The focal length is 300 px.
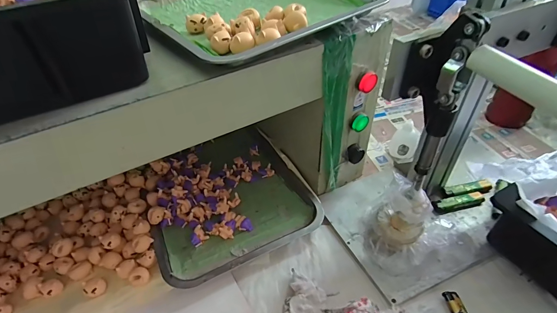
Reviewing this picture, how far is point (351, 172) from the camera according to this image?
55.5cm

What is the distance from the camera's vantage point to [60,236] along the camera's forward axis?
46.3 cm

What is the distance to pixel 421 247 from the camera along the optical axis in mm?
436

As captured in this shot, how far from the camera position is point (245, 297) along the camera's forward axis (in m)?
0.413

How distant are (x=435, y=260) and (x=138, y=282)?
0.419 metres

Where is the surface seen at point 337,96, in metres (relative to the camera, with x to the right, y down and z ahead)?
(0.078, -0.080, 0.416)

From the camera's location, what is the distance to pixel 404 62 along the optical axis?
0.295 metres

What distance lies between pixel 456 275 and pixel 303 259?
20.6cm

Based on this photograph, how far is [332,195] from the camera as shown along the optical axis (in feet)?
1.779

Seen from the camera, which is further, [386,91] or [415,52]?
[386,91]

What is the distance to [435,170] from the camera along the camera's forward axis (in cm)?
48.1

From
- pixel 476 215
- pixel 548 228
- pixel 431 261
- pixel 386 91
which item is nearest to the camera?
pixel 386 91

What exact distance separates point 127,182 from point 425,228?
1.589 ft

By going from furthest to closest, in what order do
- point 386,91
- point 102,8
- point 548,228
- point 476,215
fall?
point 476,215 → point 548,228 → point 386,91 → point 102,8

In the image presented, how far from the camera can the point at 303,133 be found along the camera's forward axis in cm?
56.7

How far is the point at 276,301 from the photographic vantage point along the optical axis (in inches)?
16.12

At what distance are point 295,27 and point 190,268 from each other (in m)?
0.354

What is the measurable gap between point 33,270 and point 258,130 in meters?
0.448

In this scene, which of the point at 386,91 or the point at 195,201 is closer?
the point at 386,91

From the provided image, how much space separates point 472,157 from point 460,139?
162 millimetres

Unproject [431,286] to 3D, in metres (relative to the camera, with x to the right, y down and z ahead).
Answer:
(0.201, 0.173, 0.414)

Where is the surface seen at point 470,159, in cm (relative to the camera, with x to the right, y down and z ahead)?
(34.7, 0.5, 58.1)

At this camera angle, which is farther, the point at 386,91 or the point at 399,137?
the point at 399,137
